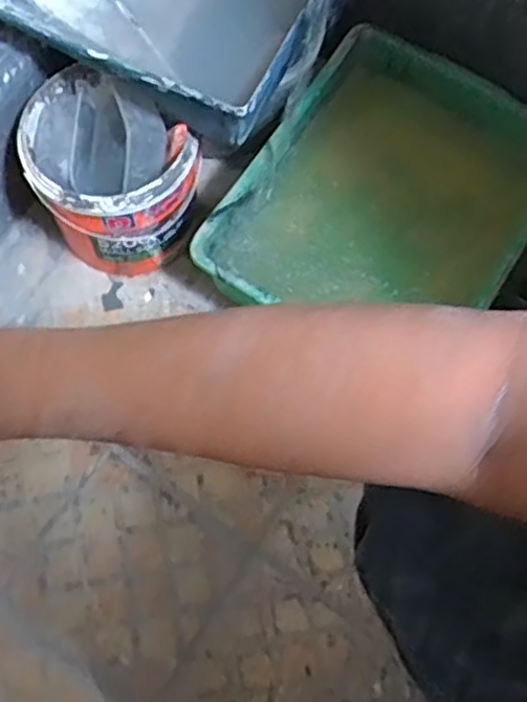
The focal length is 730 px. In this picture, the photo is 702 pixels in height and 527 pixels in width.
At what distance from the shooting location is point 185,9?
746 millimetres

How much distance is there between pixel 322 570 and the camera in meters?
0.802

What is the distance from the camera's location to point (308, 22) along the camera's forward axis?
26.00 inches

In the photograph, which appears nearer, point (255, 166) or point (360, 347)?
point (360, 347)

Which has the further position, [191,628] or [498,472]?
[191,628]

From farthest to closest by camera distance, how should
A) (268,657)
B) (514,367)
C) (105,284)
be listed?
(105,284), (268,657), (514,367)

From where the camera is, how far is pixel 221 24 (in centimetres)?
73.4

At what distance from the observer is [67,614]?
766 millimetres

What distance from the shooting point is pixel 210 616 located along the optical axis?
0.782 meters

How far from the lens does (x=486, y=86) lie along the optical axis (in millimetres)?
835

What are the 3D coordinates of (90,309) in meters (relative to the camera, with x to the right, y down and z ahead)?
(-0.213, -0.051, 0.888)

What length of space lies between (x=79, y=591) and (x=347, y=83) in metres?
0.670

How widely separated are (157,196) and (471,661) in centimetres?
52.6

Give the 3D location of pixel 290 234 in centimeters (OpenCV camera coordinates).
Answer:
(3.1, -13.6, 84.1)

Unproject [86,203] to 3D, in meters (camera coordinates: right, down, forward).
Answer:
(-0.178, -0.148, 0.724)

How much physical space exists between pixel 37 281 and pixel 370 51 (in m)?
0.492

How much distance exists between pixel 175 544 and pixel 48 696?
192 mm

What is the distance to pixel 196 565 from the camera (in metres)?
0.802

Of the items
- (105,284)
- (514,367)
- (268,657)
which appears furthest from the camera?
(105,284)

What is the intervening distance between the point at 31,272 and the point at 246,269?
0.279 meters

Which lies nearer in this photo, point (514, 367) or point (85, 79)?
point (514, 367)

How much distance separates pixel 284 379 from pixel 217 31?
1.731ft

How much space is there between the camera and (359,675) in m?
0.767
